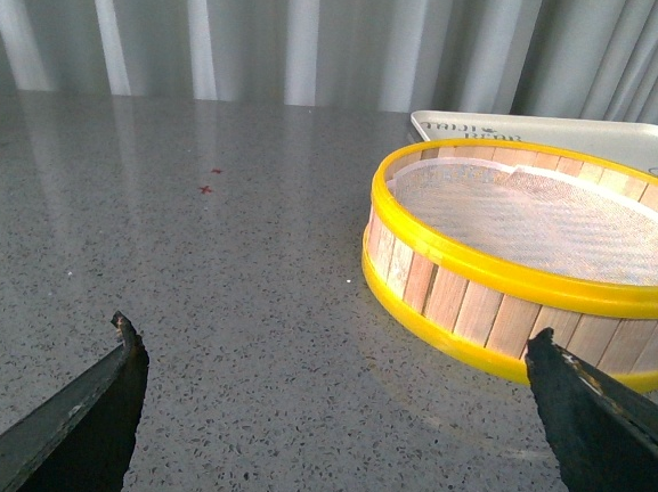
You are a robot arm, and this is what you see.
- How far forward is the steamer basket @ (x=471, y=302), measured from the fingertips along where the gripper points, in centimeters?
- 11.7 cm
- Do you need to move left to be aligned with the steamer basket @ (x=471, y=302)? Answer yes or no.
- no
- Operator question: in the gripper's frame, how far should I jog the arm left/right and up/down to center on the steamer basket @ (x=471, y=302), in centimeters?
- right by 8.5 cm, down by 7.0 cm
